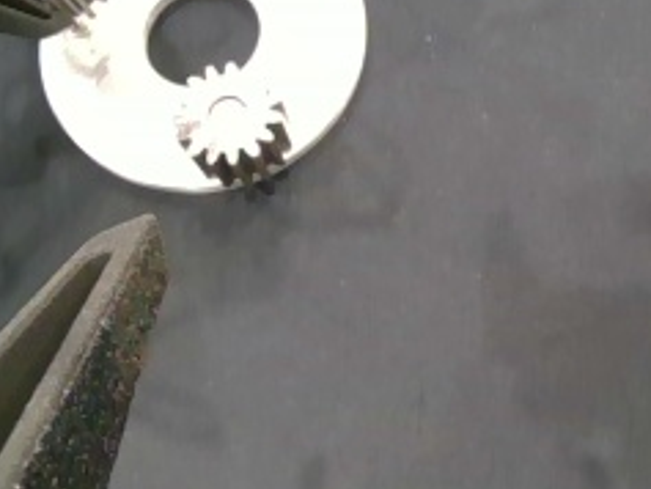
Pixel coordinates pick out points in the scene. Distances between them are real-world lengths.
distance between the spot at 421,443 and the spot at 141,53 ... 20.2 cm
the spot at 421,443 distance to camera ... 32.9 cm
the spot at 649,67 → the spot at 405,212 length ... 11.9 cm
the spot at 141,53 camera depth ... 39.2 cm
line length the spot at 276,325 to the spot at 435,70 ... 12.6 cm
distance from camera to the spot at 435,70 ... 37.5 cm
camera depth of the spot at 649,67 ... 36.1 cm
